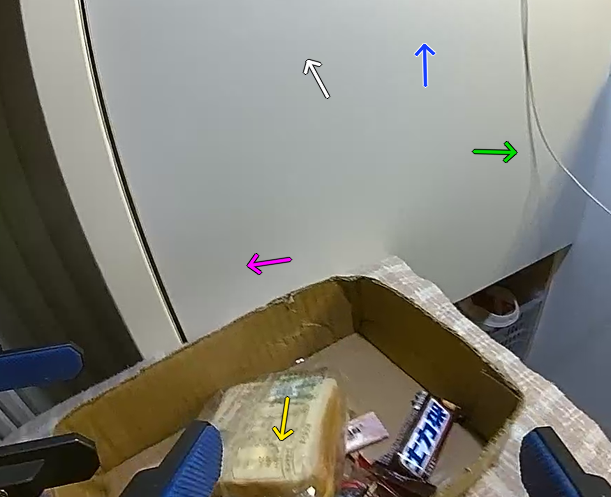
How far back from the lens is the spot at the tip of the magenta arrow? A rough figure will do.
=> 38 centimeters
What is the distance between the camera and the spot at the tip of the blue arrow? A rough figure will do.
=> 35 centimeters
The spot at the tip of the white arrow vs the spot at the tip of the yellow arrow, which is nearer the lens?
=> the spot at the tip of the yellow arrow
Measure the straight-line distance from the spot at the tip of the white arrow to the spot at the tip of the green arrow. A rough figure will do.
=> 29 centimeters
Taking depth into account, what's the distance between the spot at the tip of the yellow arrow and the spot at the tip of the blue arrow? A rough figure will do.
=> 34 centimeters
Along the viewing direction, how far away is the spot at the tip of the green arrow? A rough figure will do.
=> 46 centimeters
